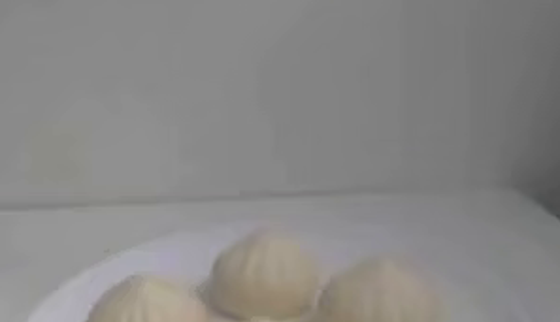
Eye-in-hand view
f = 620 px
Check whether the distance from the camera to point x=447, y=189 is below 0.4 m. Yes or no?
no
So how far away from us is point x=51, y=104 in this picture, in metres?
approx. 0.645 m
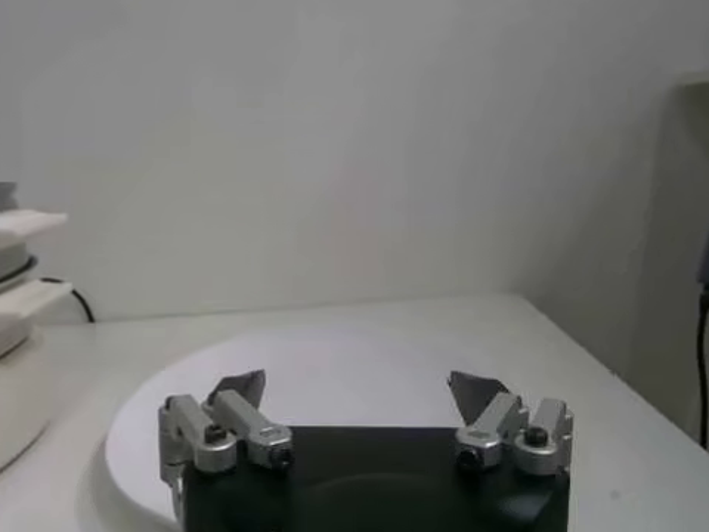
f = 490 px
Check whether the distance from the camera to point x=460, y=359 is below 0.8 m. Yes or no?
yes
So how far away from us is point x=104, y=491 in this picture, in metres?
approx. 0.348 m
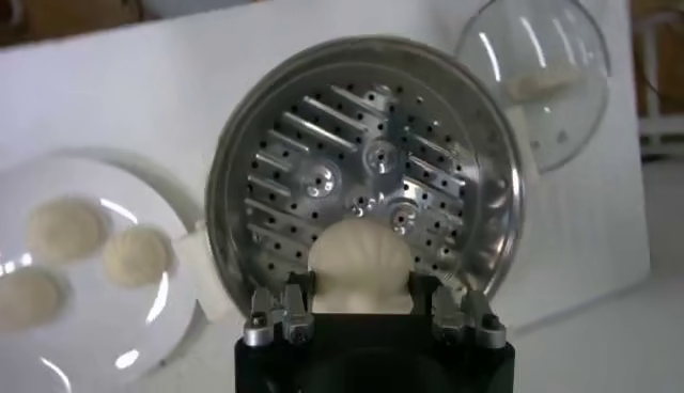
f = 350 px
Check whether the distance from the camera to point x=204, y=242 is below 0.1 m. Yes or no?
no
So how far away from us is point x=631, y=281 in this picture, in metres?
approx. 0.645 m
